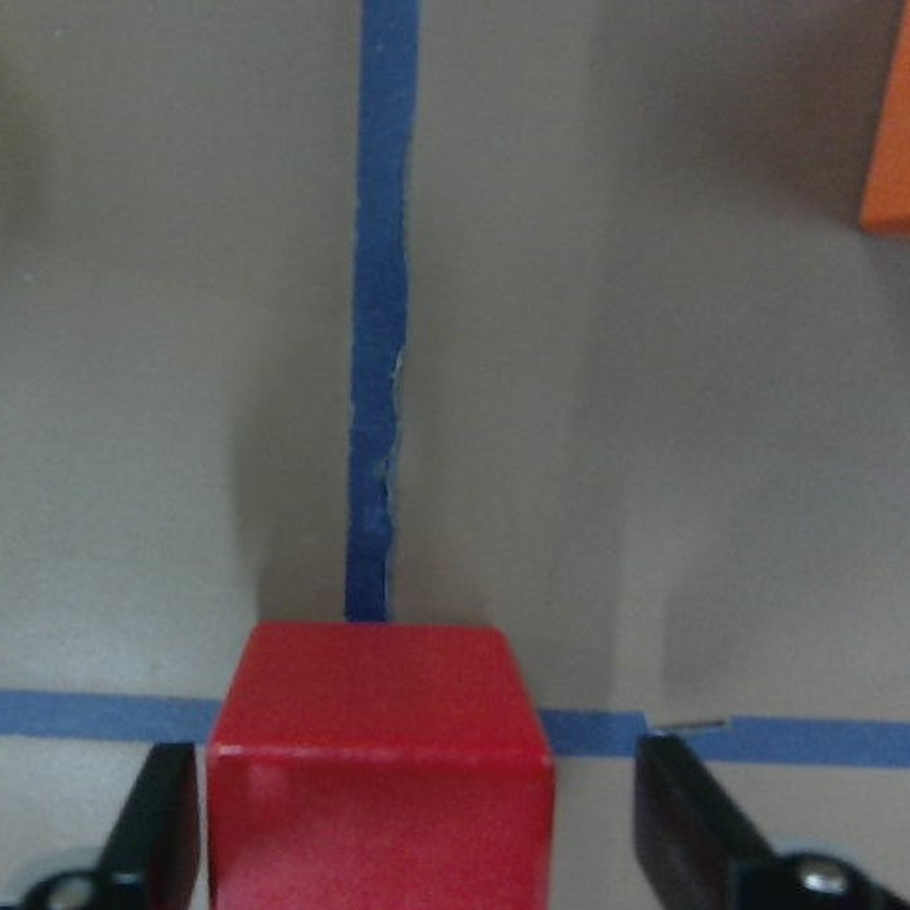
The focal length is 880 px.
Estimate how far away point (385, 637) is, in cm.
16.1
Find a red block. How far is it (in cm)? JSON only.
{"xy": [383, 766], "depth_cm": 12.2}
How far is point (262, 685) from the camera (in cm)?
14.1
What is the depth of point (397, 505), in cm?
16.6
